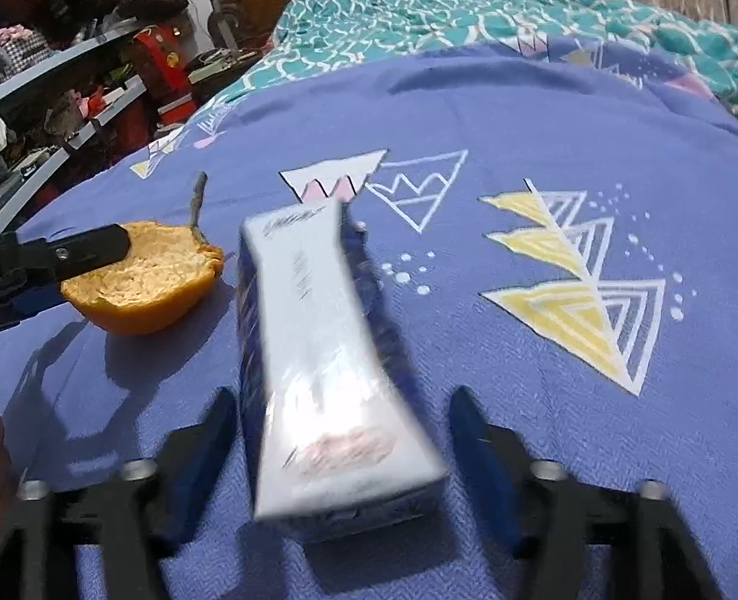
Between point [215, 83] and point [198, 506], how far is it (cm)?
201.7

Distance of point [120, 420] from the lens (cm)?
15.2

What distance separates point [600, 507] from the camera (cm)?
6.2

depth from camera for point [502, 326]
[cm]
14.9

